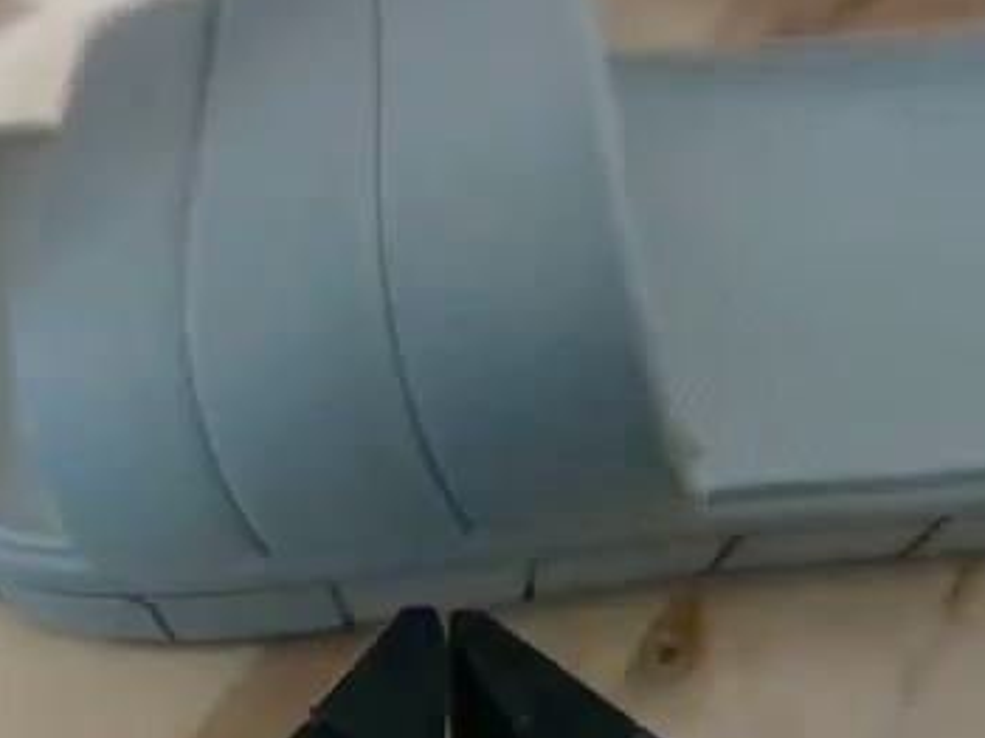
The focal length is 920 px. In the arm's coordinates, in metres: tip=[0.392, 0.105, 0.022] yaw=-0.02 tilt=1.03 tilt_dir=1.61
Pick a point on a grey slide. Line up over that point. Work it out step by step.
Grey slide: at (446, 308)
Going straight down, the gripper lands at: (451, 715)
Error right in the image ~ 0.003 m
Error up in the image ~ 0.024 m
Image right, in the arm's axes = (cos(yaw), sin(yaw)) = (cos(-0.02), sin(-0.02)) = (1.000, -0.020)
Image up, in the arm's axes = (-sin(yaw), cos(yaw)) = (0.020, 1.000)
Move = error right * image right + error up * image up = 0.003 * (1.000, -0.020) + 0.024 * (0.020, 1.000) = (0.003, 0.024) m
Goal = tip + move = (0.392, 0.105) + (0.003, 0.024) = (0.395, 0.129) m
Length of the move = sqrt(0.003**2 + 0.024**2) = 0.024 m
Already lined up (within 0.02 m)? 0.024 >= 0.02, so no
